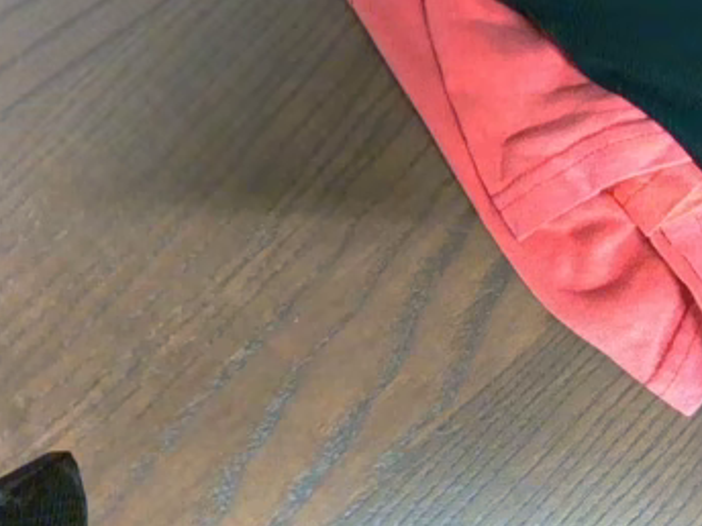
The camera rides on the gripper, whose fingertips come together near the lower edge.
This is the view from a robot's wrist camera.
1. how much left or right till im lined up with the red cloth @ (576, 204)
right: 2.2 inches
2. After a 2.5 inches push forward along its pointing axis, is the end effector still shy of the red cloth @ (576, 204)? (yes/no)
yes
